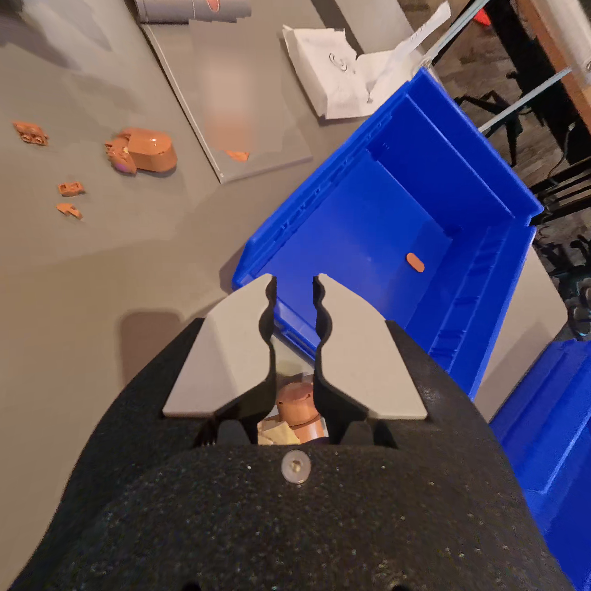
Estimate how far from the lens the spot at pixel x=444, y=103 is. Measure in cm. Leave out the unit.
26.6

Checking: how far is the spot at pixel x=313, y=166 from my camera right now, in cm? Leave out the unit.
31.4

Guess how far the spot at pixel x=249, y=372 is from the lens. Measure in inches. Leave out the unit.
2.9

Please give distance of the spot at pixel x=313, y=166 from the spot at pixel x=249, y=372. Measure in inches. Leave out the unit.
12.0

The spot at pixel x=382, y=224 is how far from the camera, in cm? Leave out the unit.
33.3

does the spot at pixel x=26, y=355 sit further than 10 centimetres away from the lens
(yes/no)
yes

